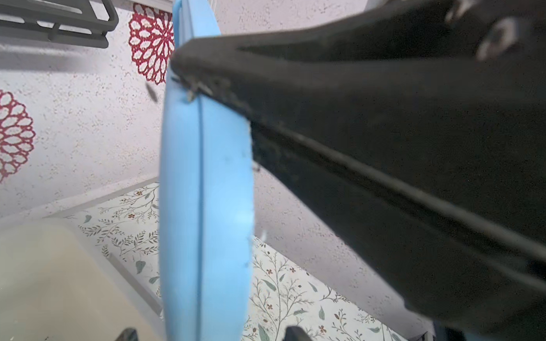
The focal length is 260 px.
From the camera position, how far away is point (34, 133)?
15.99 inches

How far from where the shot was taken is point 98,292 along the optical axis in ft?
0.784

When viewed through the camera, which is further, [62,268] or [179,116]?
[62,268]

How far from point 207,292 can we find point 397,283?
0.039m

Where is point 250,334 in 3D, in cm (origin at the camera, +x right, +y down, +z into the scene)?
(-4.0, 26.4, 43.0)

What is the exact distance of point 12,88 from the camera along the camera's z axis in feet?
1.167

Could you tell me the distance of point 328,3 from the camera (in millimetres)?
554

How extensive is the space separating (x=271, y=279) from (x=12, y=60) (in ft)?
1.936

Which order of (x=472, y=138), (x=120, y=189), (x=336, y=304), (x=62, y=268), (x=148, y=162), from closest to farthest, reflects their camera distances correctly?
(x=472, y=138) < (x=62, y=268) < (x=336, y=304) < (x=120, y=189) < (x=148, y=162)

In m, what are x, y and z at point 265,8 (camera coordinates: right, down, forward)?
(-0.023, -0.324, 0.601)

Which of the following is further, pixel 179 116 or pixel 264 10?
pixel 264 10

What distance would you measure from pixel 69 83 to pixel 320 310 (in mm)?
641

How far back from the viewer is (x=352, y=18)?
0.076m

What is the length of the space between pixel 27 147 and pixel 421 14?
0.586 metres

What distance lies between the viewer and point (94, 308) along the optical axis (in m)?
0.249

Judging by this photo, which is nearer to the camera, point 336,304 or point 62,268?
point 62,268

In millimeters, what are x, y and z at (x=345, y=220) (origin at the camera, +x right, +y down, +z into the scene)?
(14, 10, 58)

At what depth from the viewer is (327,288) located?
0.602 metres

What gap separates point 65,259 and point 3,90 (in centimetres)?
29.9

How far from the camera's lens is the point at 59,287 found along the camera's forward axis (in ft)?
0.902

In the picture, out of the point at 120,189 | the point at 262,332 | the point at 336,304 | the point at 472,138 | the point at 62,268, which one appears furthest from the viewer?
the point at 120,189

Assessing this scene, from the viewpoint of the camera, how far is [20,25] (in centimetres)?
27.6
